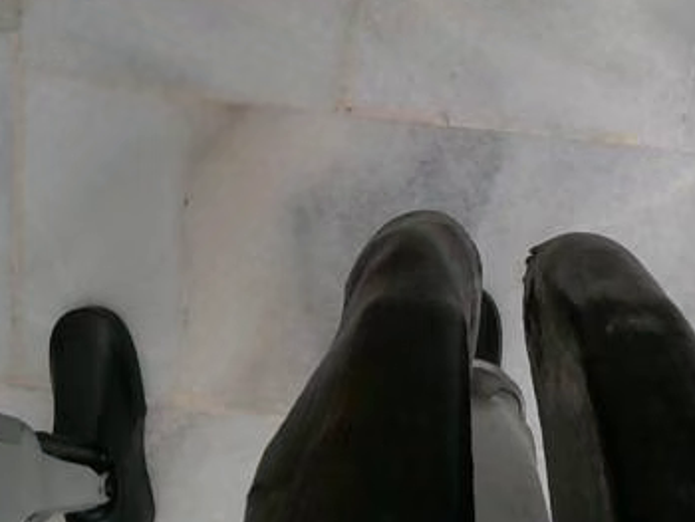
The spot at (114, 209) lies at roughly 0.682 m from the camera.
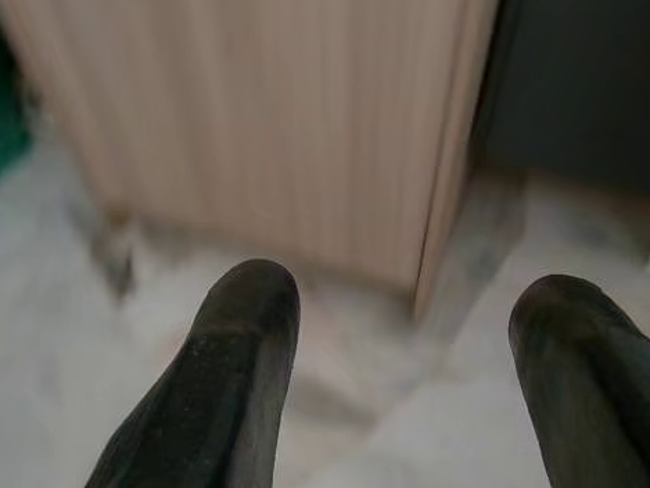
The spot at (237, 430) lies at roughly 0.060 m from the camera.
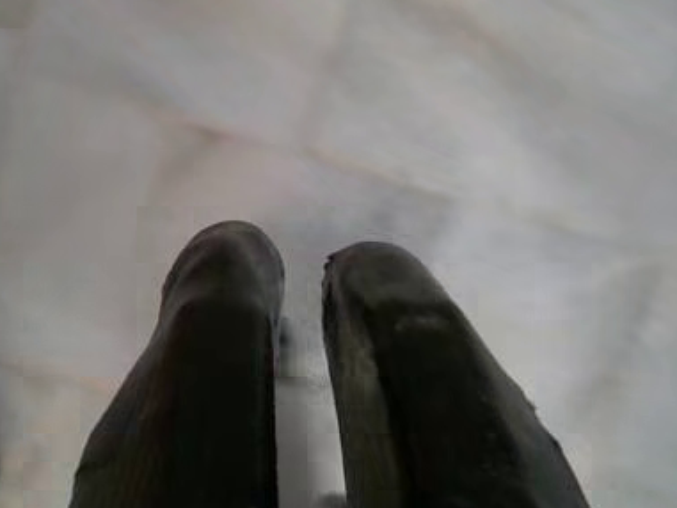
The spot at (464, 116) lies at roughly 0.639 m from the camera.
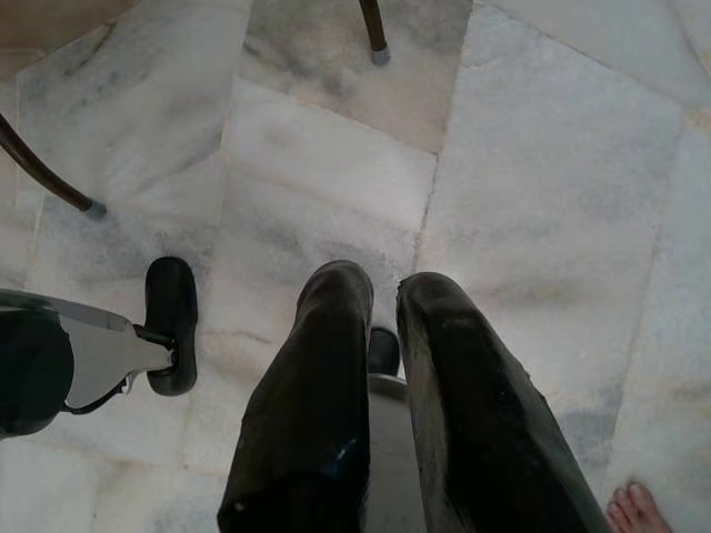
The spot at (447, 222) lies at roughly 0.637 m from the camera.
